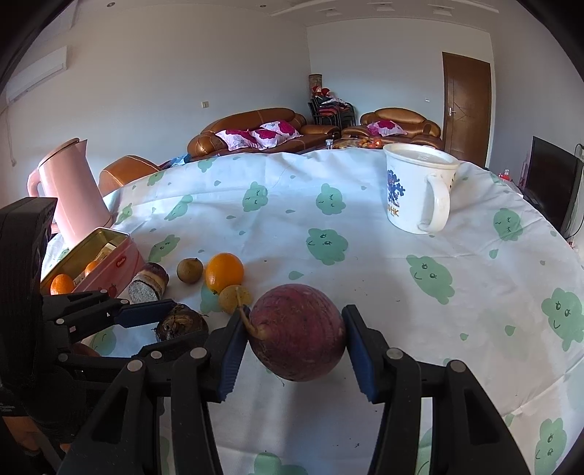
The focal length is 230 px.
<question>From this vantage point, how far off is the round purple fruit seen at (298,333)?</question>
<answer>Around 9 cm.</answer>
<question>What's farther from the viewpoint: the spot at pixel (288,133) or the green-patterned cloth seen at (329,219)?</question>
<answer>It's the spot at pixel (288,133).</answer>
<question>Give me the range from the camera to the spot at pixel (165,154).</question>
<answer>215 cm from the camera.</answer>
<question>Looking at this photo, is the spot at pixel (169,163) farther from the camera than the spot at pixel (235,92)? Yes or no?</question>
<answer>no</answer>
<question>Quick check: how far is the green-patterned cloth seen at (329,219) from the round purple fruit seen at (298,333)?</question>
<answer>About 22 cm apart.</answer>
<question>I want to know how far the spot at pixel (402,113) is from the camera.</question>
<answer>Estimated at 276 cm.</answer>
